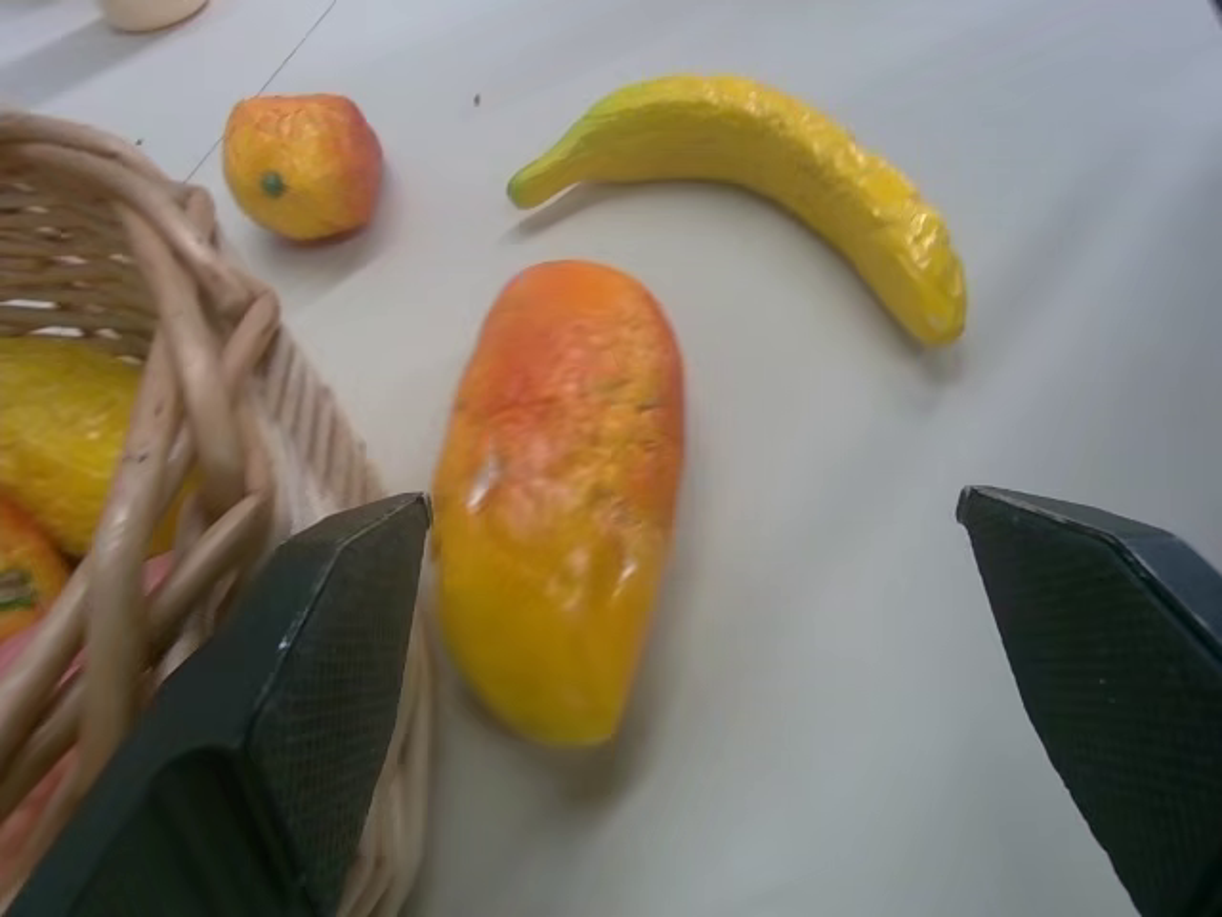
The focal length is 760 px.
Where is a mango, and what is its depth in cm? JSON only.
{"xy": [560, 497], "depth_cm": 14.3}
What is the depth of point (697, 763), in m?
0.16
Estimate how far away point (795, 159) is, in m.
0.23
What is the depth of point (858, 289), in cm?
23.8
